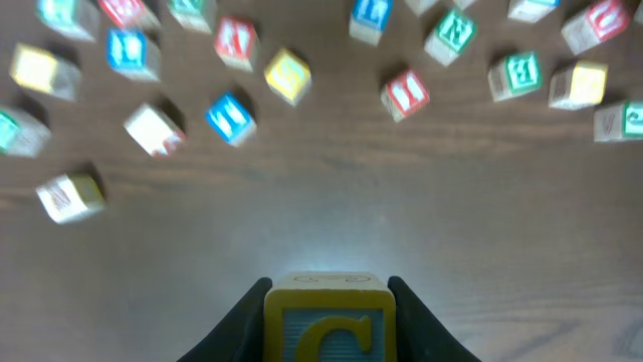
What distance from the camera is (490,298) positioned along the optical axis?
1.063ft

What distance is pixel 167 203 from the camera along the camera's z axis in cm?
31.5

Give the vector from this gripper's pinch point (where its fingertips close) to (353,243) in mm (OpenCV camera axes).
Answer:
(30, 27, 225)

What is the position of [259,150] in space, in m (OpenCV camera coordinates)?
(-0.062, -0.030, 0.316)

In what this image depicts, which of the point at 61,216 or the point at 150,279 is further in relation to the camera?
the point at 150,279

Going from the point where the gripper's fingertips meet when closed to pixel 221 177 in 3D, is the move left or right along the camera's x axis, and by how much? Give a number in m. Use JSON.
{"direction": "left", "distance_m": 0.098}

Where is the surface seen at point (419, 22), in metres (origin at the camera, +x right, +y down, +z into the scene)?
(0.094, -0.156, 0.318)

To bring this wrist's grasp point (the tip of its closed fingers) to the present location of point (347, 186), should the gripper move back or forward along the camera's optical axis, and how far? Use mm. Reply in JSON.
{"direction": "forward", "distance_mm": 223}

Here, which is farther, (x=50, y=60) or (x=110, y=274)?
(x=110, y=274)

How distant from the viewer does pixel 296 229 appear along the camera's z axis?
318 millimetres

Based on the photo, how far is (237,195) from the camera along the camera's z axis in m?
0.32

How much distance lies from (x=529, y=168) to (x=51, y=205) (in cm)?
44.6

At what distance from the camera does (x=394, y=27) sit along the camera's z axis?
0.32m

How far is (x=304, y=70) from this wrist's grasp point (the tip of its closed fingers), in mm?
231

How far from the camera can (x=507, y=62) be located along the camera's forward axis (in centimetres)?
29.0

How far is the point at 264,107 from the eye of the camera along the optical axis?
0.32 metres

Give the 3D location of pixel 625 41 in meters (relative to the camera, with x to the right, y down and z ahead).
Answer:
(0.301, -0.139, 0.323)

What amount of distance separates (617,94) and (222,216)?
0.41m

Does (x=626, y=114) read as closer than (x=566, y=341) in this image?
Yes

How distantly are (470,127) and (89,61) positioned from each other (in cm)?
37.6

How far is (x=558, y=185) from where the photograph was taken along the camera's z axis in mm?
324

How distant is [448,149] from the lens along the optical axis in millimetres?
321

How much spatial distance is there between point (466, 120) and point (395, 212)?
0.12 metres

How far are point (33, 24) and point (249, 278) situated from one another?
0.32 m

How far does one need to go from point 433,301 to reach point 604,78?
0.26 meters
